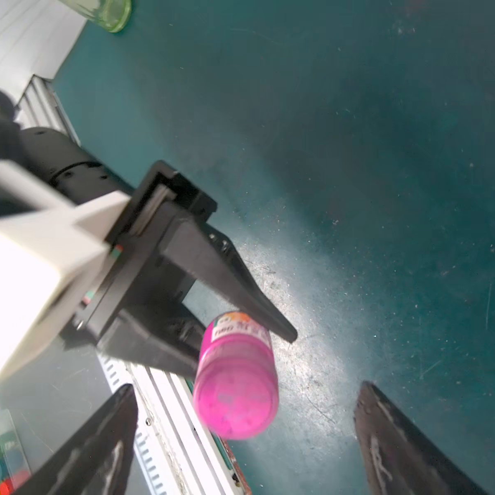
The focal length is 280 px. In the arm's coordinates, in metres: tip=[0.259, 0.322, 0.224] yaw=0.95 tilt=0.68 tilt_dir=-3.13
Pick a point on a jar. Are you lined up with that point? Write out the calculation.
Jar: pixel (236, 377)
Going straight down, the gripper lands at: (255, 387)
Offset right in the image ≈ -0.007 m
Offset up in the image ≈ 0.003 m
Image right, in the arm's axes = (cos(yaw), sin(yaw)) = (cos(0.95), sin(0.95)) = (0.582, 0.813)
Image up, in the arm's axes = (-sin(yaw), cos(yaw)) = (-0.813, 0.582)
Move = offset right · image right + offset up · image up = -0.007 · (0.582, 0.813) + 0.003 · (-0.813, 0.582) = (-0.007, -0.004) m
New position = tip + move = (0.259, 0.322) + (-0.007, -0.004) = (0.252, 0.318) m
Distance to move = √((-0.007)² + (-0.004)²) = 0.008 m
Lined up (within 0.02 m)? 0.008 < 0.02, so yes
